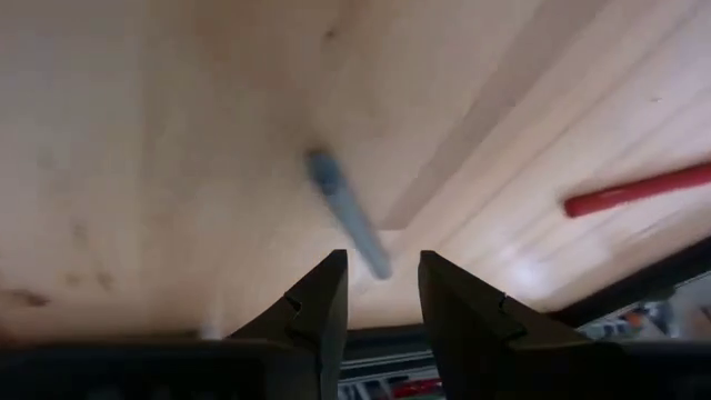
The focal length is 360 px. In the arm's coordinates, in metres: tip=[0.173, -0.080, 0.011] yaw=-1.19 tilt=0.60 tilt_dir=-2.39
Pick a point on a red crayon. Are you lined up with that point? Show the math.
Red crayon: at (636, 189)
Where the gripper would land if lowered straight down: (367, 203)
Error right in the image: about 0.120 m
Error up in the image: about -0.021 m, ignoring height (the point only appears above the landing spot because of the viewpoint)
Image right, in the arm's axes = (cos(yaw), sin(yaw)) = (cos(-1.19), sin(-1.19)) = (0.372, -0.928)
Image up, in the arm's axes = (-sin(yaw), cos(yaw)) = (0.928, 0.372)
Move = error right * image right + error up * image up = 0.120 * (0.372, -0.928) + (-0.021) * (0.928, 0.372) = (0.025, -0.119) m
Goal = tip + move = (0.173, -0.080) + (0.025, -0.119) = (0.198, -0.199) m
Length of the move = sqrt(0.025^2 + (-0.119)^2) = 0.122 m
Lined up (within 0.02 m)? 0.122 >= 0.02, so no
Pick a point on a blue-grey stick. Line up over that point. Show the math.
Blue-grey stick: at (350, 217)
Where the gripper would land if lowered straight down: (367, 203)
Error right in the image: about -0.006 m
Error up in the image: about -0.005 m
Image right, in the arm's axes = (cos(yaw), sin(yaw)) = (cos(-1.19), sin(-1.19)) = (0.372, -0.928)
Image up, in the arm's axes = (-sin(yaw), cos(yaw)) = (0.928, 0.372)
Move = error right * image right + error up * image up = -0.006 * (0.372, -0.928) + (-0.005) * (0.928, 0.372) = (-0.007, 0.004) m
Goal = tip + move = (0.173, -0.080) + (-0.007, 0.004) = (0.166, -0.076) m
Length of the move = sqrt((-0.007)^2 + 0.004^2) = 0.008 m
Already lined up (within 0.02 m)? 0.008 < 0.02, so yes
